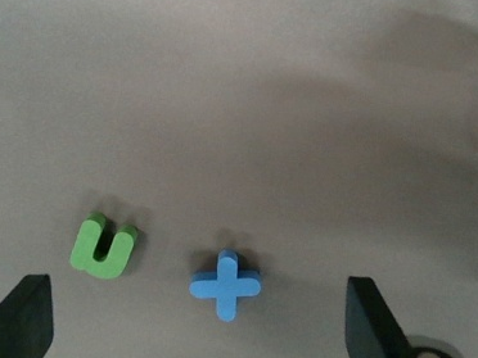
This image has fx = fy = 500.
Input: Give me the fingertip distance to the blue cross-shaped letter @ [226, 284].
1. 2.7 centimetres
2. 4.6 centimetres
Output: 2
